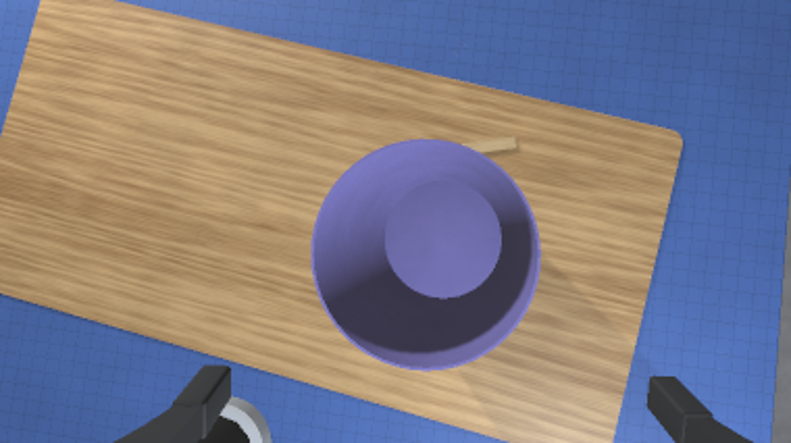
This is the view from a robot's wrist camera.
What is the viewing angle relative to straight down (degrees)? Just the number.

8

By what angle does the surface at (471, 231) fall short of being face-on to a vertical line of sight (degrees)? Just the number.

0

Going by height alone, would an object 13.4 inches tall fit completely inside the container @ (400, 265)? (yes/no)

No

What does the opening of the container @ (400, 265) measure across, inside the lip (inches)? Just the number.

5.0

